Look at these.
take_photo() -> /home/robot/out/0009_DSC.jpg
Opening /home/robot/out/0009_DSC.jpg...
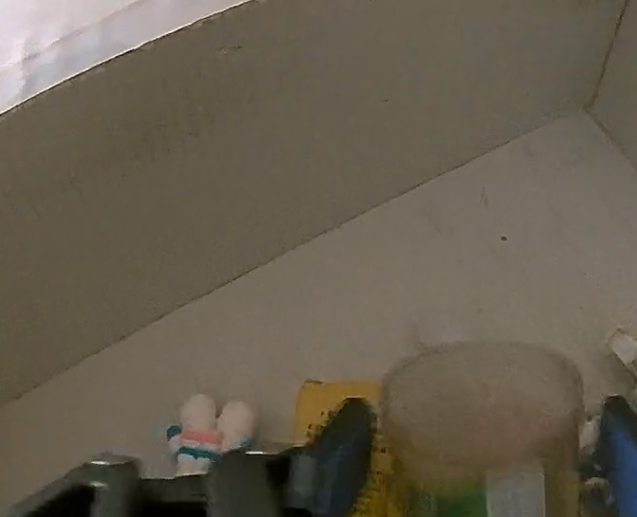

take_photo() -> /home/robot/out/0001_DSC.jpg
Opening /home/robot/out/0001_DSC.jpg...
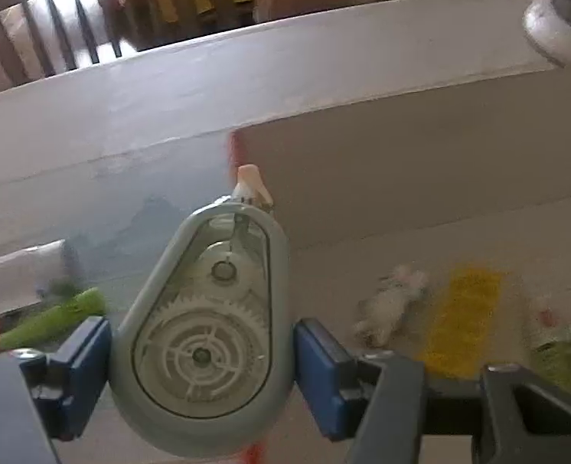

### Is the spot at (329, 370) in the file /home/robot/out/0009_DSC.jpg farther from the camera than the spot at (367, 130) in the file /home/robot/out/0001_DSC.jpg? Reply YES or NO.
NO

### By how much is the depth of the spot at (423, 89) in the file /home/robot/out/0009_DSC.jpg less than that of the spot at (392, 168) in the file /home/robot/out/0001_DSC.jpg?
124 millimetres

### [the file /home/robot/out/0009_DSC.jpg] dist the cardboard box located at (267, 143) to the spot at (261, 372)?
74 millimetres

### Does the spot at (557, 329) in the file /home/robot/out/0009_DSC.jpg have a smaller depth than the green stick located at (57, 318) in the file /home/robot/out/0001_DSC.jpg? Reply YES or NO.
YES

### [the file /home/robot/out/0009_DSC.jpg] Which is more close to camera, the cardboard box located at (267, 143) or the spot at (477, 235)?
the cardboard box located at (267, 143)

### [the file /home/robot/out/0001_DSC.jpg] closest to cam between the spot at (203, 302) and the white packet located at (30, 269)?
the spot at (203, 302)

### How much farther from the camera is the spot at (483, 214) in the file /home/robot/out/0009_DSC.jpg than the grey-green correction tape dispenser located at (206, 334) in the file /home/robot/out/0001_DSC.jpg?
125 millimetres

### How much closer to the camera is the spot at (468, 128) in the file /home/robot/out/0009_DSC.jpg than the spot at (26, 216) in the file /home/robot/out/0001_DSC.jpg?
208 millimetres

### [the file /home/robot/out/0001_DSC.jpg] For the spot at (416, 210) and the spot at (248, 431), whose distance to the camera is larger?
the spot at (416, 210)

